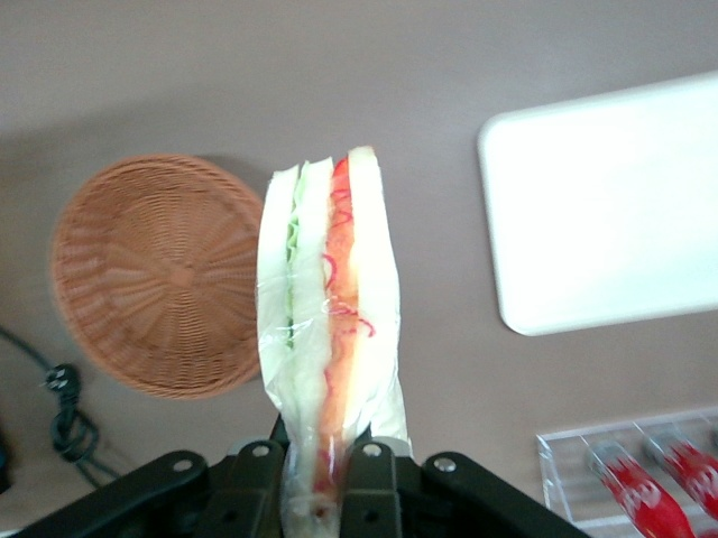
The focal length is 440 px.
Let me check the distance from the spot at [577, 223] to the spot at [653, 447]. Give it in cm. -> 31.1 centimetres
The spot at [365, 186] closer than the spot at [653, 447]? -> Yes
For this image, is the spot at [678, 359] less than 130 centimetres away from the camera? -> Yes
